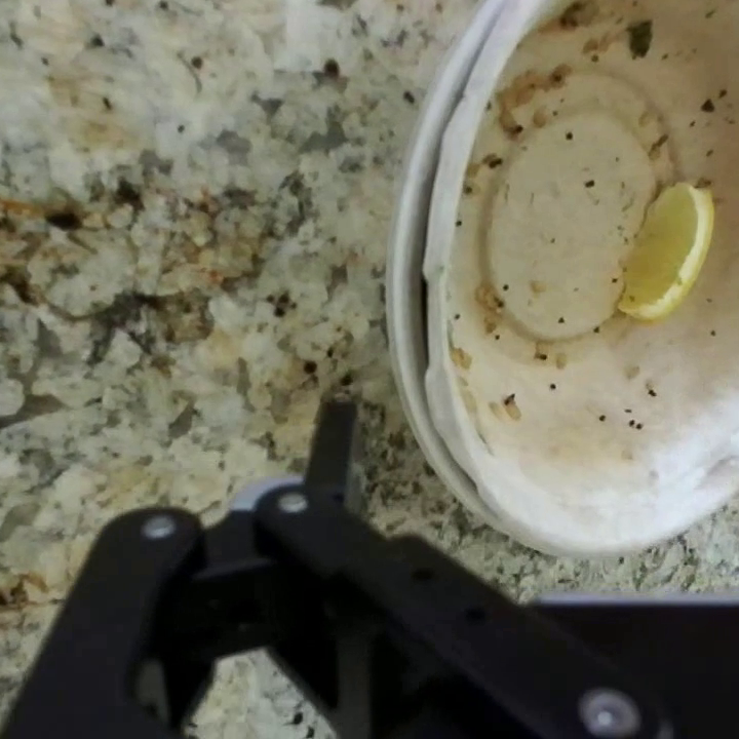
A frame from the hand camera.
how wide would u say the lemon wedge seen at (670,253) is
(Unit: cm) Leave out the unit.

2.7

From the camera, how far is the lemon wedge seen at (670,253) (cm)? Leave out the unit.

29.6

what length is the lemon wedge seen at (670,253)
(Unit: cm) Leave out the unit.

5.5

